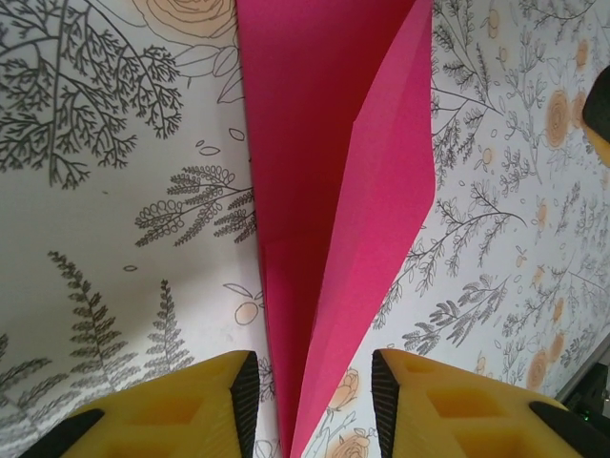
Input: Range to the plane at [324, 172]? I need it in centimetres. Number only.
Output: 13
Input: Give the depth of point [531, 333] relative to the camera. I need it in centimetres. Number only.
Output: 29
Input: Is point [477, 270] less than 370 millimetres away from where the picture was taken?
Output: yes
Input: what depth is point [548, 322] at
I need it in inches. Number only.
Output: 12
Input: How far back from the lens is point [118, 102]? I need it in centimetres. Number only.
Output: 9
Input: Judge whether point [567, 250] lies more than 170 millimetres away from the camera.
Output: yes
